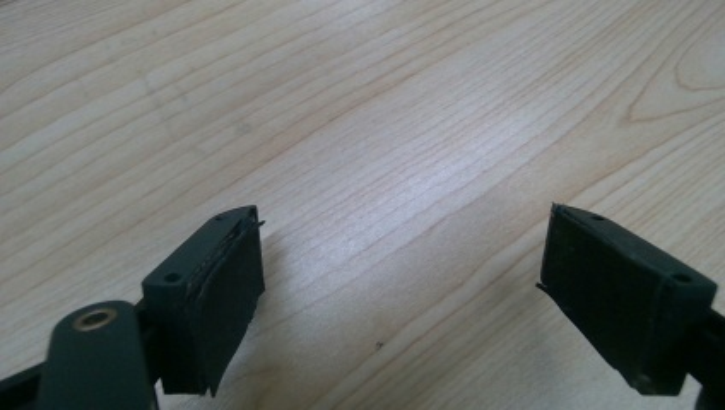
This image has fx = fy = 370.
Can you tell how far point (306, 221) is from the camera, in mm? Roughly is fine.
~115mm
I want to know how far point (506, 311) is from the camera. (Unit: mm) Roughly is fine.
~107mm
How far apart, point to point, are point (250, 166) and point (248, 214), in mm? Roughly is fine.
~38mm
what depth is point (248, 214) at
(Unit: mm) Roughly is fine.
~88mm
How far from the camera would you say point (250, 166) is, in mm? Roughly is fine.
~121mm
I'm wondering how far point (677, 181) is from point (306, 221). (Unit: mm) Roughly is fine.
~124mm
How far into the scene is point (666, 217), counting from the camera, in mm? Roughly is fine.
~119mm
